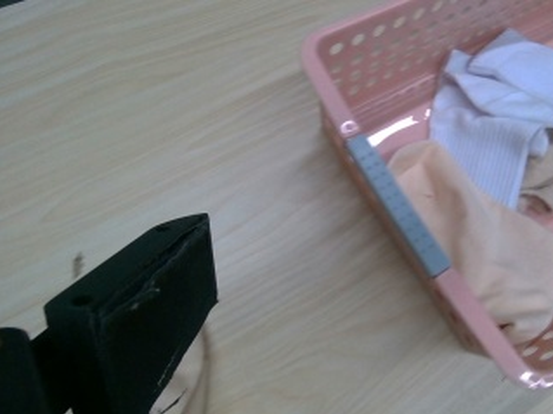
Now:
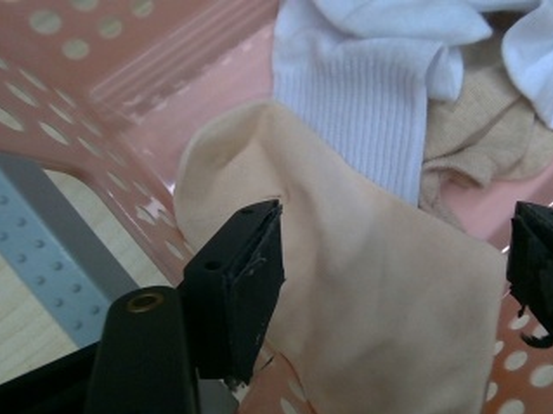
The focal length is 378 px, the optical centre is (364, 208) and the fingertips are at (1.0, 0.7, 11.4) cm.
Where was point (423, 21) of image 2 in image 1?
[531, 112]
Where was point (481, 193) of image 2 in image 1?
[550, 216]
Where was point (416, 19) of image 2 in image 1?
[527, 111]
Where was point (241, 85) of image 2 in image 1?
[409, 132]
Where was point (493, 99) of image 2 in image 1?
out of view
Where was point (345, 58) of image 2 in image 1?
[481, 125]
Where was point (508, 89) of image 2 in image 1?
out of view
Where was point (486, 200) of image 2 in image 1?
[552, 222]
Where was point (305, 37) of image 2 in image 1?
[454, 111]
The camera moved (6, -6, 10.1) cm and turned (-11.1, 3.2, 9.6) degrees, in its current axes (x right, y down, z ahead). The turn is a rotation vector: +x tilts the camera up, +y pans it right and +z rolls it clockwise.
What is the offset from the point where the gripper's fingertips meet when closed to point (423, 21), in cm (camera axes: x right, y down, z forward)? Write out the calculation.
Match in image 1: (531, 112)
Lens distortion: small
Without the rotation = (531, 112) rotated by (11.1, -3.2, -9.6) degrees = (493, 5)
Shift in x = 493 − 423 = 70 px
Pixels from centre = 493 − 364 = 129 px
Depth = (focal length × move right − pixels from centre × move ahead) ÷ shift = (378 × 6 − 129 × 10.1) ÷ 70 = (2268 − 1302.9) ÷ 70 = 965.1 ÷ 70 = 13.8 cm
Right of the camera = (x − centre x) × depth ÷ focal length = (423 − 364) × 13.8 ÷ 378 = 2.2 cm
Down from the camera = (y − centre y) × depth ÷ focal length = (21 − 208) × 13.8 ÷ 378 = -6.8 cm
Offset = (right, down, depth) − fingertips = (2.2, -6.8, 13.8) − (1.0, 0.7, 11.4) = (1.2, -7.5, 2.4) cm
Would closing now pinch that exact spot? no
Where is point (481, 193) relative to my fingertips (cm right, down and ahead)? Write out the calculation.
Match in image 1: (550, 216)
Lens distortion: small
Without the rotation = (550, 216) rotated by (11.1, -3.2, -9.6) degrees = (521, 114)
Shift in y = 114 − 193 = -79 px
Pixels from centre = 114 − 208 = -94 px
Depth = (focal length × move down − pixels from centre × move ahead) ÷ shift = (378 × (-6) − (-94) × 10.1) ÷ (-79) = (-2268 − (-949.4)) ÷ (-79) = -1318.6 ÷ (-79) = 16.7 cm
Right of the camera = (x − centre x) × depth ÷ focal length = (481 − 364) × 16.7 ÷ 378 = 5.2 cm
Down from the camera = (y − centre y) × depth ÷ focal length = (193 − 208) × 16.7 ÷ 378 = -0.7 cm
Offset = (right, down, depth) − fingertips = (5.2, -0.7, 16.7) − (1.0, 0.7, 11.4) = (4.2, -1.4, 5.3) cm
Would closing now pinch that exact spot? no
